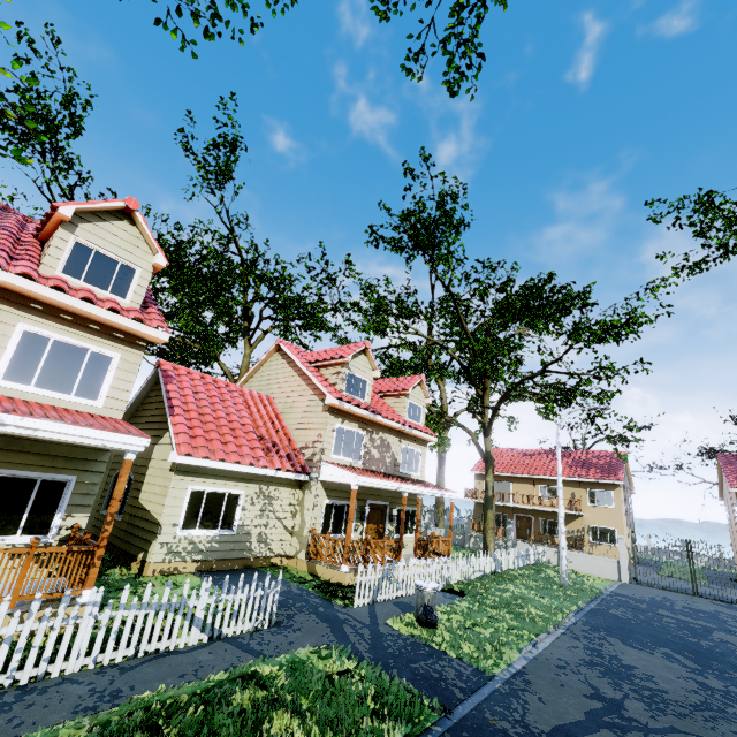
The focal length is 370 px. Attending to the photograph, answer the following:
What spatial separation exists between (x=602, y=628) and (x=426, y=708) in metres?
9.40

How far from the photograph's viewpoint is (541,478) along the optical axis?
35.6 m

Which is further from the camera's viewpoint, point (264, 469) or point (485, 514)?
point (485, 514)

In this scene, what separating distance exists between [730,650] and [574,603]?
4.37 metres

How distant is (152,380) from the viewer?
1399 centimetres

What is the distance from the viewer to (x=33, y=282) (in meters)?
7.83

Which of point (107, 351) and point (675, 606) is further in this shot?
point (675, 606)

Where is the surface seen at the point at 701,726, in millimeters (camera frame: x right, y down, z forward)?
(5852, 6277, 6469)

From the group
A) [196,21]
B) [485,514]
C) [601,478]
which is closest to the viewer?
[196,21]

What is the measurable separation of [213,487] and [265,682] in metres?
7.07

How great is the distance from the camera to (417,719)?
5.63 metres

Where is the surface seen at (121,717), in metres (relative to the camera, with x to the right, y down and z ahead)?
(-3.12, 4.41, 4.65)

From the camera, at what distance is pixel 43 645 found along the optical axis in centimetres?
592

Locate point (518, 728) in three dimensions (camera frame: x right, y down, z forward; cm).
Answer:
(233, 558, 572)

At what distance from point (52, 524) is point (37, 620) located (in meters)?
2.36

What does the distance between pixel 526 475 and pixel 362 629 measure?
3172cm

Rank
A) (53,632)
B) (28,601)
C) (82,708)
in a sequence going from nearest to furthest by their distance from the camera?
(82,708) < (53,632) < (28,601)

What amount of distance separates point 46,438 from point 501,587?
15705 millimetres

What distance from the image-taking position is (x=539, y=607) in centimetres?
1266

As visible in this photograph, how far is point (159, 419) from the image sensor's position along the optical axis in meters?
12.9

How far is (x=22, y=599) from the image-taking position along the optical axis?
6262 millimetres

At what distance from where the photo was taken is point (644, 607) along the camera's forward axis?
51.1 feet

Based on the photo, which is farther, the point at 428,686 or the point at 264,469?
the point at 264,469
